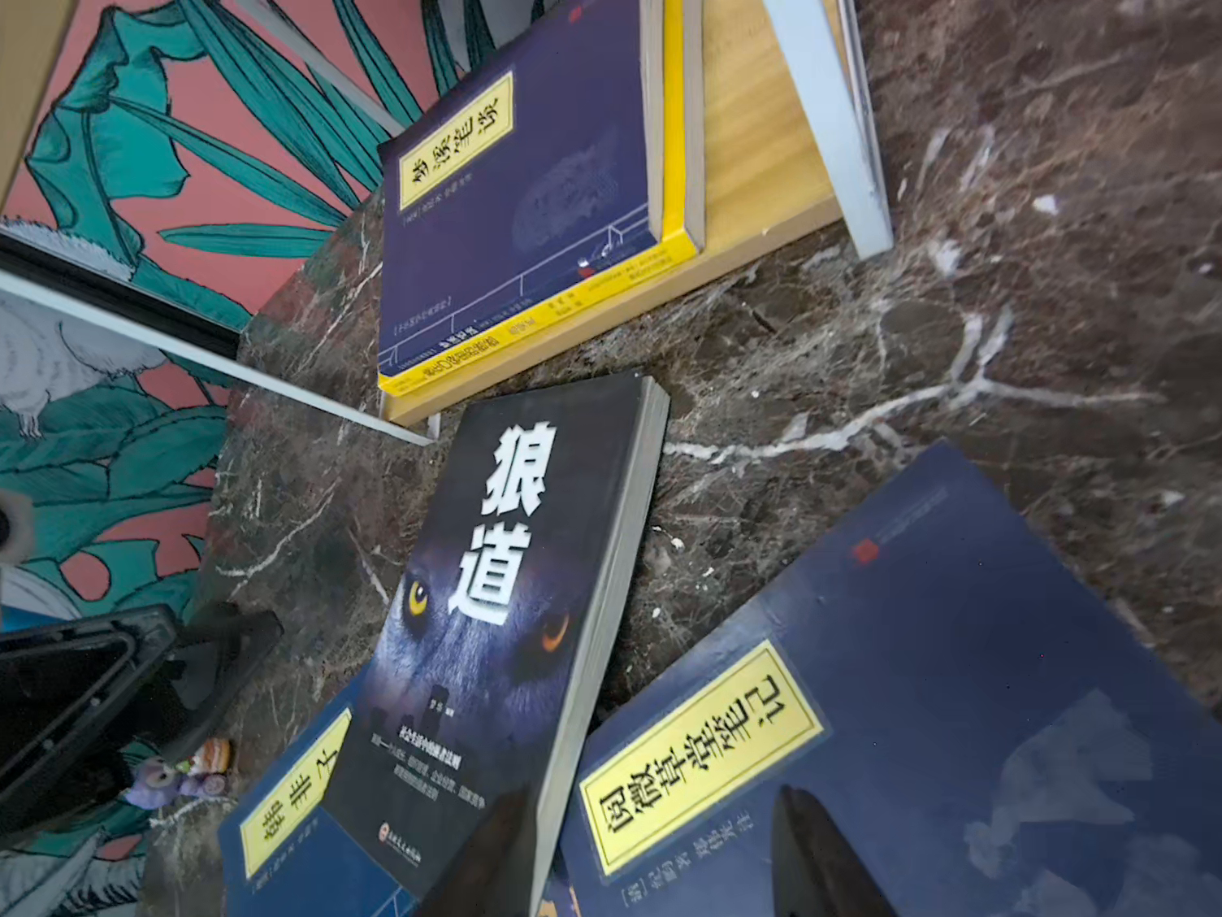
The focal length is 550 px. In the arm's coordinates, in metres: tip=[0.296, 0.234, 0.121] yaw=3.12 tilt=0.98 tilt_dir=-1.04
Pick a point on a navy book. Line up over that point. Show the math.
Navy book: at (924, 693)
Spot straight below the gripper: (831, 768)
Offset right in the image ≈ 0.028 m
Offset up in the image ≈ 0.020 m
Image right, in the arm's axes = (cos(yaw), sin(yaw)) = (cos(3.12), sin(3.12)) = (-1.000, 0.022)
Image up, in the arm's axes = (-sin(yaw), cos(yaw)) = (-0.022, -1.000)
Move = offset right * image right + offset up * image up = 0.028 * (-1.000, 0.022) + 0.020 * (-0.022, -1.000) = (-0.028, -0.019) m
New position = tip + move = (0.296, 0.234) + (-0.028, -0.019) = (0.268, 0.215) m
Distance to move = sqrt((-0.028)^2 + (-0.019)^2) = 0.034 m
Lined up already (within 0.02 m)? 0.034 >= 0.02, so no
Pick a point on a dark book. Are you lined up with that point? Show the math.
Dark book: at (506, 607)
Spot straight below the gripper: (831, 768)
Offset right in the image ≈ -0.136 m
Offset up in the image ≈ 0.056 m
Image right, in the arm's axes = (cos(yaw), sin(yaw)) = (cos(3.12), sin(3.12)) = (-1.000, 0.022)
Image up, in the arm's axes = (-sin(yaw), cos(yaw)) = (-0.022, -1.000)
Move = offset right * image right + offset up * image up = -0.136 * (-1.000, 0.022) + 0.056 * (-0.022, -1.000) = (0.135, -0.059) m
New position = tip + move = (0.296, 0.234) + (0.135, -0.059) = (0.431, 0.175) m
Distance to move = sqrt(0.135^2 + (-0.059)^2) = 0.147 m
Lined up (within 0.02 m)? 0.147 >= 0.02, so no
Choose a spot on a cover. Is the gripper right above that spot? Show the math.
Cover: at (517, 194)
Spot straight below the gripper: (831, 768)
Offset right in the image ≈ -0.102 m
Offset up in the image ≈ 0.225 m
Image right, in the arm's axes = (cos(yaw), sin(yaw)) = (cos(3.12), sin(3.12)) = (-1.000, 0.022)
Image up, in the arm's axes = (-sin(yaw), cos(yaw)) = (-0.022, -1.000)
Move = offset right * image right + offset up * image up = -0.102 * (-1.000, 0.022) + 0.225 * (-0.022, -1.000) = (0.097, -0.227) m
New position = tip + move = (0.296, 0.234) + (0.097, -0.227) = (0.393, 0.007) m
Distance to move = sqrt(0.097^2 + (-0.227)^2) = 0.247 m
Lined up (within 0.02 m)? 0.247 >= 0.02, so no
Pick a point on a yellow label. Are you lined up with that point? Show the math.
Yellow label: at (745, 723)
Spot straight below the gripper: (831, 768)
Offset right in the image ≈ -0.026 m
Offset up in the image ≈ 0.011 m
Image right, in the arm's axes = (cos(yaw), sin(yaw)) = (cos(3.12), sin(3.12)) = (-1.000, 0.022)
Image up, in the arm's axes = (-sin(yaw), cos(yaw)) = (-0.022, -1.000)
Move = offset right * image right + offset up * image up = -0.026 * (-1.000, 0.022) + 0.011 * (-0.022, -1.000) = (0.026, -0.012) m
New position = tip + move = (0.296, 0.234) + (0.026, -0.012) = (0.322, 0.222) m
Distance to move = sqrt(0.026^2 + (-0.012)^2) = 0.029 m
Lined up (within 0.02 m)? 0.029 >= 0.02, so no
